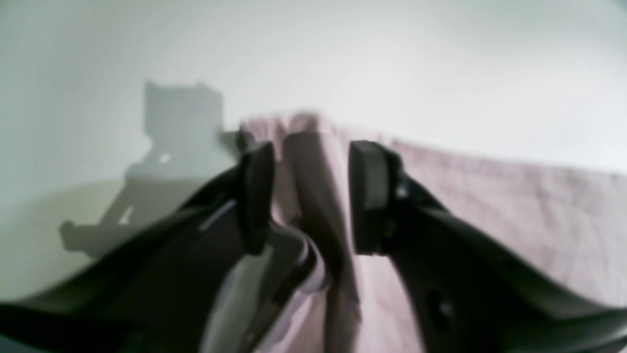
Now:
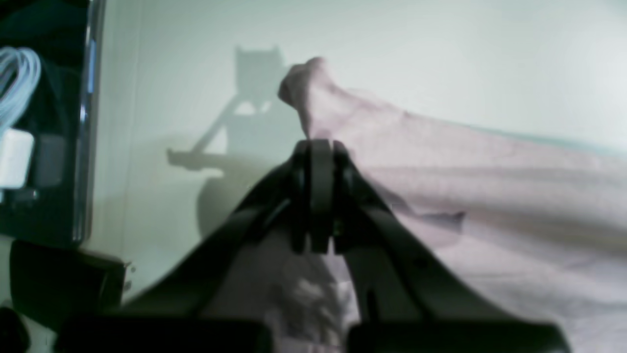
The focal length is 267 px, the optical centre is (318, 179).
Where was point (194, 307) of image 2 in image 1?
on the gripper
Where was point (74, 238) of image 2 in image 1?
out of view
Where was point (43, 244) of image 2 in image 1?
out of view
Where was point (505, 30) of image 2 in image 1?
[459, 38]
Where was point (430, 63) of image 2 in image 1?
[387, 57]
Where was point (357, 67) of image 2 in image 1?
[306, 46]
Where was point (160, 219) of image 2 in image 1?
out of view
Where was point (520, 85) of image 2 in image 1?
[475, 94]
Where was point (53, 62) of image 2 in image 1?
out of view
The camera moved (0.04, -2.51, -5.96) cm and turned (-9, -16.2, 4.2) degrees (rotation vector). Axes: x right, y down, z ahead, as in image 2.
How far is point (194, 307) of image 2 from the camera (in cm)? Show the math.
Same point in image 1: it moves with the camera, so can't triangulate
Depth ≈ 5.2 cm
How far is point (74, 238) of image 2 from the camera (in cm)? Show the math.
Same point in image 1: out of view, so can't triangulate
Depth ≈ 26.0 cm
